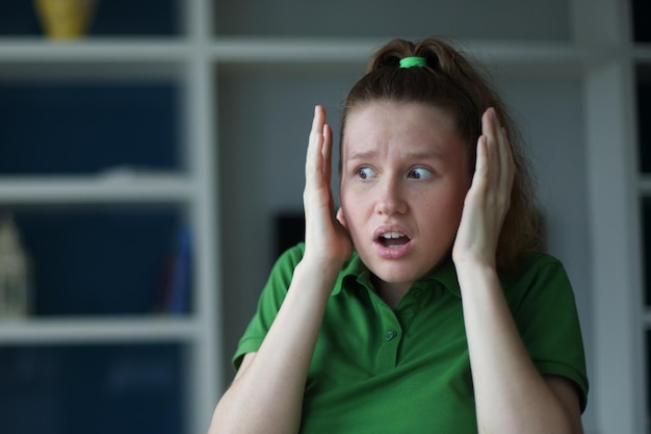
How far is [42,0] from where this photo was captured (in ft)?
11.7

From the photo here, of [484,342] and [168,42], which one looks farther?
[168,42]

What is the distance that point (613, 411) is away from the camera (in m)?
3.68

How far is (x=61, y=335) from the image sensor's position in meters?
3.37

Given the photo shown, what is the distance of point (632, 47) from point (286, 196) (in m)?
1.37

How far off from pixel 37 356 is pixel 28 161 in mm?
726

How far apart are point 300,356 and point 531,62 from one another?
275 centimetres

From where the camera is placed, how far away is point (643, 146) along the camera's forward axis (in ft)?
12.8

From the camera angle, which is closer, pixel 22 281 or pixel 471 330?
pixel 471 330

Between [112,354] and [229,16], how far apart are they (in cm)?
134

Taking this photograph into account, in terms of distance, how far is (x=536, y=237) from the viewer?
50.6 inches

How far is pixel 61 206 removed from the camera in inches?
144

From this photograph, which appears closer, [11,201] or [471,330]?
[471,330]

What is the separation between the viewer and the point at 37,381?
3742mm

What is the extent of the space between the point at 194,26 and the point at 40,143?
792mm

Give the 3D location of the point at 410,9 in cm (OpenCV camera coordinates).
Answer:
(33, -80, 389)

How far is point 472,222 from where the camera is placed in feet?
3.60

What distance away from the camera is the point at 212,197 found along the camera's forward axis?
11.3 feet

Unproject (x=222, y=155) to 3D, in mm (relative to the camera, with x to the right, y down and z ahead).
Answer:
(-384, -227, 3744)

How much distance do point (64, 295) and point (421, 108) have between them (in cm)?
288

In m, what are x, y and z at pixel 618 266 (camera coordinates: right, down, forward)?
(1.07, 0.18, 3.68)
